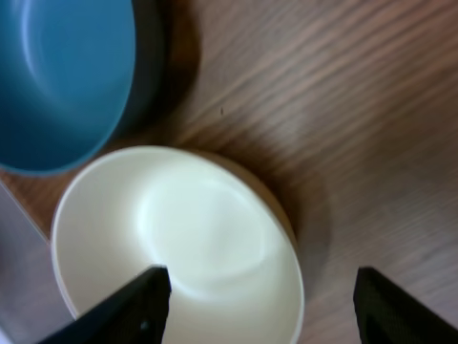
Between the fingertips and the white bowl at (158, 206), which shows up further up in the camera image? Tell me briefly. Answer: The white bowl at (158, 206) is further up in the camera image.
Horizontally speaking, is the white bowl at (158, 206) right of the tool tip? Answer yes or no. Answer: No
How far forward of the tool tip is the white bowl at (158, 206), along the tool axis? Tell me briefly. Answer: Estimated 14.0cm.
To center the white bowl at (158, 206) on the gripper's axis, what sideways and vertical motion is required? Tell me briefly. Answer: It's 7.9cm left and 5.7cm down.
